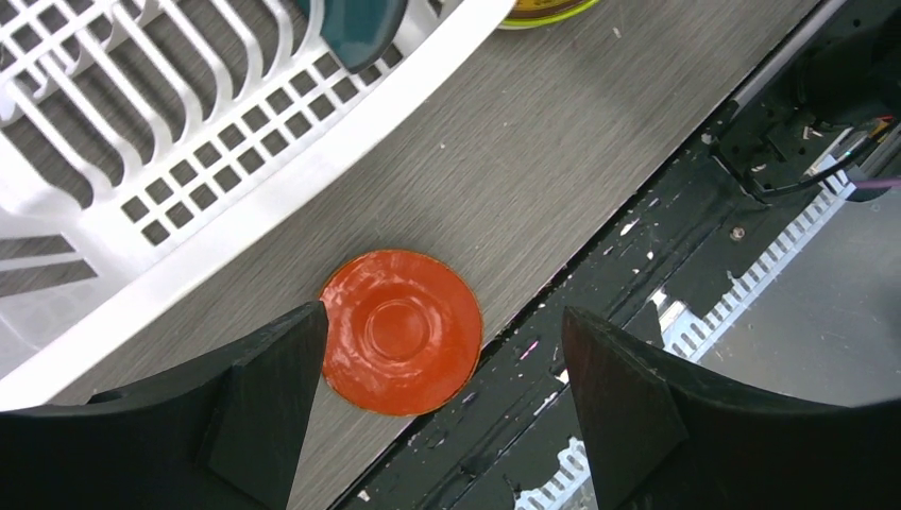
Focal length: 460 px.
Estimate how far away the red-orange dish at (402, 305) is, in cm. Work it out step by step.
True span ≈ 11.6 cm
Edge pixels: (398, 250), (405, 415)
Span in pixels = √((405 − 398)² + (415 − 250)²) = 165 px
Distance = focal length × true span / span in pixels = 460 × 11.6 / 165 = 32.3 cm
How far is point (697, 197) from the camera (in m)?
0.360
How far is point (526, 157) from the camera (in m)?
0.343
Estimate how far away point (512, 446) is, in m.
0.352
